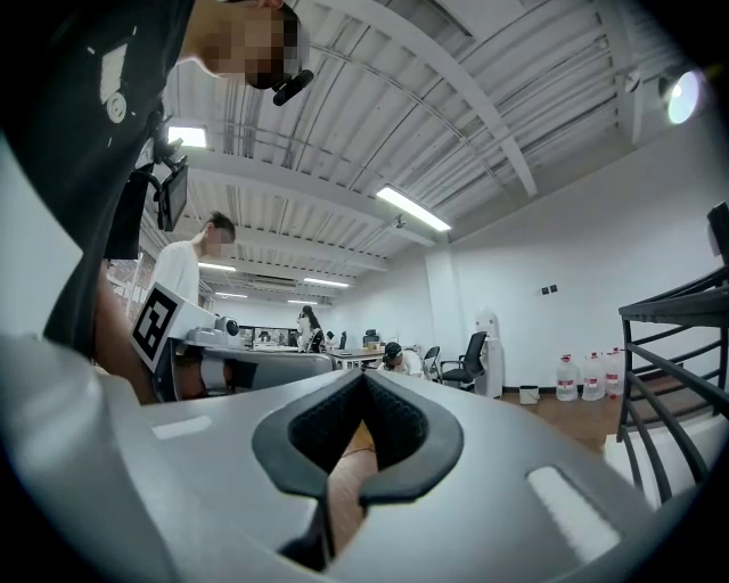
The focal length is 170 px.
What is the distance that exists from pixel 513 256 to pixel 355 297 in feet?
14.34

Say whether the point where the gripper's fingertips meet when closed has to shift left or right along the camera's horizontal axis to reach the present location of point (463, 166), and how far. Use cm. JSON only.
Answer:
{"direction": "right", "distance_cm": 130.3}

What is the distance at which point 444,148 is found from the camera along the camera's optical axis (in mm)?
1595

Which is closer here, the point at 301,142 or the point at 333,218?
the point at 301,142

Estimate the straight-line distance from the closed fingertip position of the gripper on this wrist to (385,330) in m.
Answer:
4.45

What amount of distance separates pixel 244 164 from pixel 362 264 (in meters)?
3.13

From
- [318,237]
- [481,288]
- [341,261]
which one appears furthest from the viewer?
[341,261]

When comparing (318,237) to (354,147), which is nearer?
(354,147)

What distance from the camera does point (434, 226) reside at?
2.12 metres

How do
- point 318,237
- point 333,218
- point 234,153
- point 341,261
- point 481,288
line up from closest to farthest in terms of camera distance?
point 234,153
point 481,288
point 333,218
point 318,237
point 341,261

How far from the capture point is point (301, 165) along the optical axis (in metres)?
1.84

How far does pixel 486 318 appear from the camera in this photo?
7.119 feet

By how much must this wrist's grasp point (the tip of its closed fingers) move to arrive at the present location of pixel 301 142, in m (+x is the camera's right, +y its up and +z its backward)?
(-0.712, 1.674, -1.421)

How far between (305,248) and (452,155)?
309.0 cm

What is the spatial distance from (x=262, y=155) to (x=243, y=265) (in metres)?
3.59

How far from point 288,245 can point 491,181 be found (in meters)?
3.80

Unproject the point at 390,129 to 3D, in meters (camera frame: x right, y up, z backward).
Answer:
(0.266, 1.668, -1.423)

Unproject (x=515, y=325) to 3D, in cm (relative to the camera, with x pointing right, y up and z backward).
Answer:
(215.2, -55.6, -195.2)

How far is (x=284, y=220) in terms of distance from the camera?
9.424 ft

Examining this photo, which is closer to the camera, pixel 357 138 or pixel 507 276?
pixel 357 138

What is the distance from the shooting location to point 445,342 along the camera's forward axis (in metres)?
2.73

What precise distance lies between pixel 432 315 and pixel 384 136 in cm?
304.1

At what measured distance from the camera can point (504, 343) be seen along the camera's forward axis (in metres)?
2.05

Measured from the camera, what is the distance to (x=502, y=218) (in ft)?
7.14

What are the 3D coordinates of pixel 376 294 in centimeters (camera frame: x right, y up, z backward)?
(33.0, -23.0, -490.6)

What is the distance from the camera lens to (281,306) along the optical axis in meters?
5.03

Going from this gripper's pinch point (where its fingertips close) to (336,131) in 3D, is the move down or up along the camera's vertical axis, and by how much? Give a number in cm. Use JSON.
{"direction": "up", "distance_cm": 171.6}
